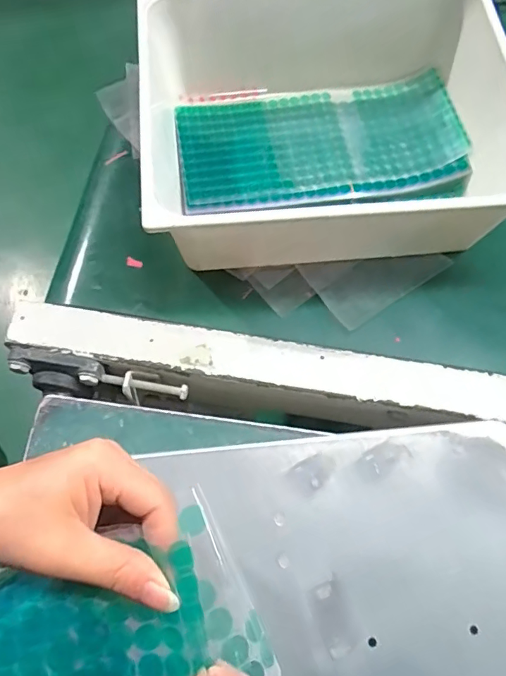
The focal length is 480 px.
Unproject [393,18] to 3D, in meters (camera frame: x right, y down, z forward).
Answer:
(0.158, -0.359, 0.543)

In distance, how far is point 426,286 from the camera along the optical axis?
0.495 m

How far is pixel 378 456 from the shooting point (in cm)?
31.2

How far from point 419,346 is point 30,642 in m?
0.397

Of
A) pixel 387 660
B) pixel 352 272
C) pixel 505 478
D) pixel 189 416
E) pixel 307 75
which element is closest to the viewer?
pixel 387 660

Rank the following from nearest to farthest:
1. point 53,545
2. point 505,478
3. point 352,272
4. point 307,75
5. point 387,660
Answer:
point 53,545 < point 387,660 < point 505,478 < point 352,272 < point 307,75

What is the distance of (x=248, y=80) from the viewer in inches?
22.00

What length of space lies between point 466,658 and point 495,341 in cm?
30.4

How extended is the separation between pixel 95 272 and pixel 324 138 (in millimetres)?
295

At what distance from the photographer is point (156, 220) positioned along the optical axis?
384 millimetres

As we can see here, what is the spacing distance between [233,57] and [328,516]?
48.8cm

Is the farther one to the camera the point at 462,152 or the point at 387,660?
the point at 462,152

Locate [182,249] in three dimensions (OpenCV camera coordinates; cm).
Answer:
(-6.6, -8.3, 45.4)

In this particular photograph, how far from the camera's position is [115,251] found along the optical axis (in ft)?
1.662

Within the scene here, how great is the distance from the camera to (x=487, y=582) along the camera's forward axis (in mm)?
288

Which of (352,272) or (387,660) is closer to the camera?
(387,660)

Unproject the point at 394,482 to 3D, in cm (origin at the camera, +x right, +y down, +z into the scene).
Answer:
(9.0, 9.2, 30.9)

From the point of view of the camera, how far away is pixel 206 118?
1.822 feet

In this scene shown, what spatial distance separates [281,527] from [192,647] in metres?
0.093

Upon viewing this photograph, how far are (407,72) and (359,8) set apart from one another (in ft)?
0.364

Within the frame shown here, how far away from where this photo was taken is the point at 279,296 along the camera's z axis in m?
0.498

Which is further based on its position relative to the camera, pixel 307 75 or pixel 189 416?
pixel 307 75

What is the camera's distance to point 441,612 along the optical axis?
284mm
